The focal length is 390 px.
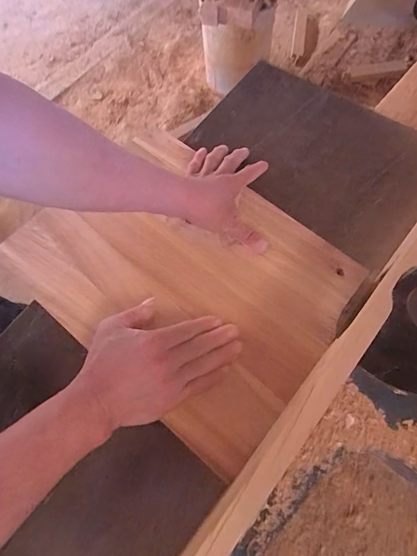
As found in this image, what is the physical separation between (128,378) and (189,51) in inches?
72.53

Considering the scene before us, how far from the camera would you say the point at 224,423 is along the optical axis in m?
0.421

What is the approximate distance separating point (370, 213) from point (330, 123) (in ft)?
0.577

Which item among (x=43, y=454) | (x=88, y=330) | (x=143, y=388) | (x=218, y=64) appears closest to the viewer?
(x=43, y=454)

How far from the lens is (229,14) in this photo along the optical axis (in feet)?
4.216

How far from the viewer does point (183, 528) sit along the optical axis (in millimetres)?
418

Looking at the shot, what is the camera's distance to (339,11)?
1.975m

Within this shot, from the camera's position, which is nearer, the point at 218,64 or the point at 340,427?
the point at 340,427

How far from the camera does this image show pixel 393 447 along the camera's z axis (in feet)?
1.035

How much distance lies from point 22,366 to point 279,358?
11.64 inches

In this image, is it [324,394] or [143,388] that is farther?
[143,388]

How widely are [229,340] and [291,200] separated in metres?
0.241

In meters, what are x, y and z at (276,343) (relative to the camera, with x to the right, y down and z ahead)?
(0.079, 0.075, 0.453)

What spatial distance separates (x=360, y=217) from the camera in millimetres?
542

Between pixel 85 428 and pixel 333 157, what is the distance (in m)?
0.494

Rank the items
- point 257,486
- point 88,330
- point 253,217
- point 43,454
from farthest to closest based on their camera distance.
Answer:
point 253,217 > point 88,330 > point 43,454 > point 257,486

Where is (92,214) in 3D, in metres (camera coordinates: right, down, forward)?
(-0.153, -0.084, 0.522)

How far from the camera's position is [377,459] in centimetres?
41.3

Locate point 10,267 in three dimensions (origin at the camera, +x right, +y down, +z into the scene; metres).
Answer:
(-0.245, -0.014, 0.499)

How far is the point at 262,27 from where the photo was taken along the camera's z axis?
1448mm

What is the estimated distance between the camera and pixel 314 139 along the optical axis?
60.0cm

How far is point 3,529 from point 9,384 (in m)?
0.175

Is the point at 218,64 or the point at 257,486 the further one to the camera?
the point at 218,64
